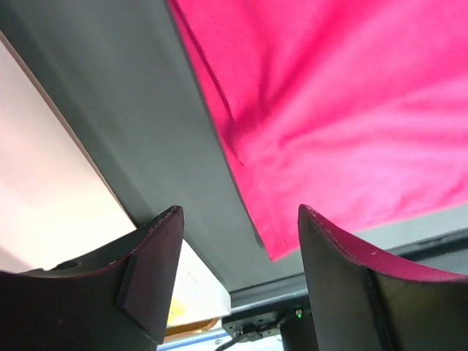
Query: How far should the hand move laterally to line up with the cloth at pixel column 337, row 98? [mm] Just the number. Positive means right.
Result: +62
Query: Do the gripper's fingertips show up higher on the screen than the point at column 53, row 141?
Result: no
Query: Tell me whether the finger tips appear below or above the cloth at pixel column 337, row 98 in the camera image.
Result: below
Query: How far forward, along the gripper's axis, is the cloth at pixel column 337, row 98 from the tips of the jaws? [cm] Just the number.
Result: 7.4
